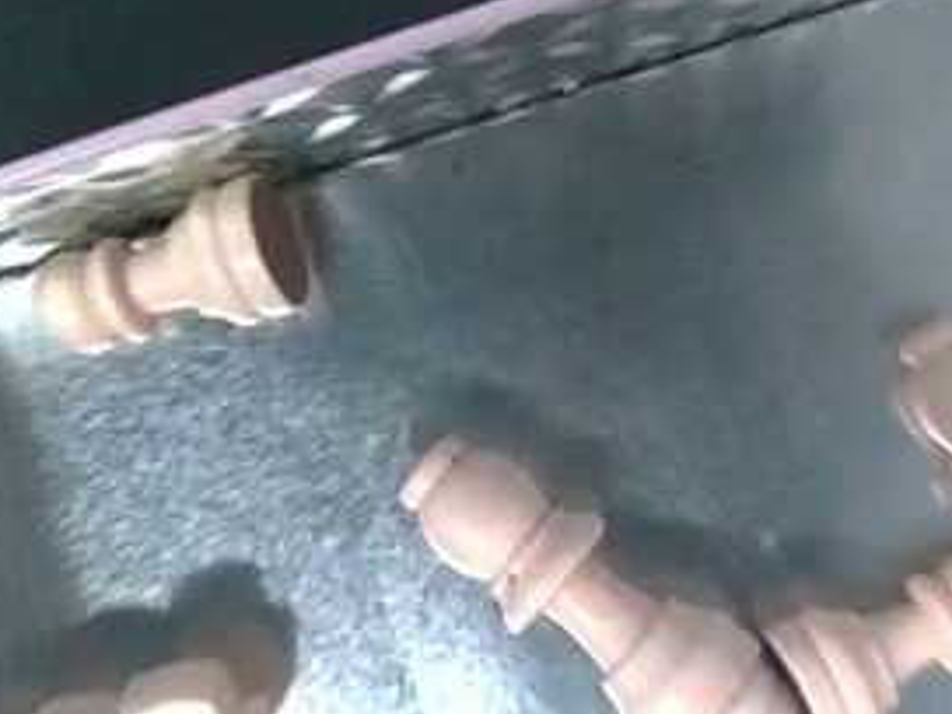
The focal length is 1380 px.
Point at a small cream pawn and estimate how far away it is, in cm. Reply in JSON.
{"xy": [232, 264], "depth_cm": 14.1}
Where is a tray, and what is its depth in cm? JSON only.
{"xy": [635, 204], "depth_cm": 15.7}
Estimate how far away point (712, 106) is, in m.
0.157
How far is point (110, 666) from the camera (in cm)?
15.9
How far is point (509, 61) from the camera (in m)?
0.130
